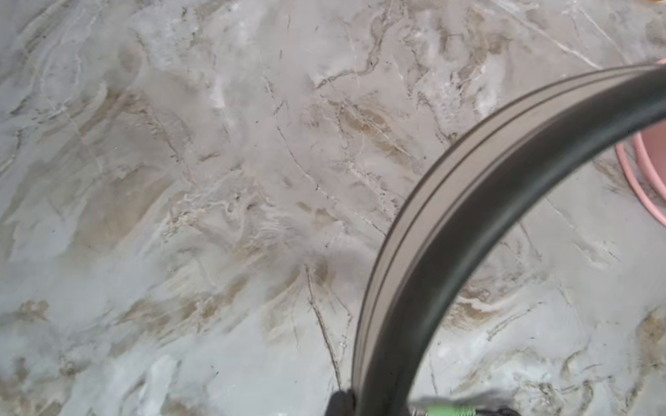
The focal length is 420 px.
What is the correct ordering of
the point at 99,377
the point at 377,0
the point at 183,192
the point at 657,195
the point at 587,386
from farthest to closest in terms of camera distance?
the point at 657,195
the point at 377,0
the point at 587,386
the point at 183,192
the point at 99,377

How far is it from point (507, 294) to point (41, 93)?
0.32 metres

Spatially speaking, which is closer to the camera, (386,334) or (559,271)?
(386,334)

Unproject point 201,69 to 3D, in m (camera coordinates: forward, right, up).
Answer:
(0.285, -0.085, 0.087)

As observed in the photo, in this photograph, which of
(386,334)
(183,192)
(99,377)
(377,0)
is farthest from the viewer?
(377,0)

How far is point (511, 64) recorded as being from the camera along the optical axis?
1.156 feet

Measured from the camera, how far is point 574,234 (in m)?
0.32

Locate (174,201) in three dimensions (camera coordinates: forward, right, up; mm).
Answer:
(262, -92, 5)

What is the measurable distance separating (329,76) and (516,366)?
23.2 cm

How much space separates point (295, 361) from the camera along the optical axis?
0.840 feet

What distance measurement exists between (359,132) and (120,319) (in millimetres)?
179

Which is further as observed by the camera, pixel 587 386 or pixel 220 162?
pixel 587 386

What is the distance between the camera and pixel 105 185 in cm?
25.6

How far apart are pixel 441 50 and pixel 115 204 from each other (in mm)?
259

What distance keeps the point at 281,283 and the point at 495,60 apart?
9.91 inches

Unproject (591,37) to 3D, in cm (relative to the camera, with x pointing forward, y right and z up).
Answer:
(38.7, 25.9, 15.9)

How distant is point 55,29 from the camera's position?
0.27 m

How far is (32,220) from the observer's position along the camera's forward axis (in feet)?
0.80

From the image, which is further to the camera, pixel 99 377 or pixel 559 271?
pixel 559 271

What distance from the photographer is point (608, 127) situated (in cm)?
6.0

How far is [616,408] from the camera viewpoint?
29.6 cm

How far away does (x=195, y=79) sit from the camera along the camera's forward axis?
0.28 meters

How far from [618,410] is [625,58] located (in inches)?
12.12
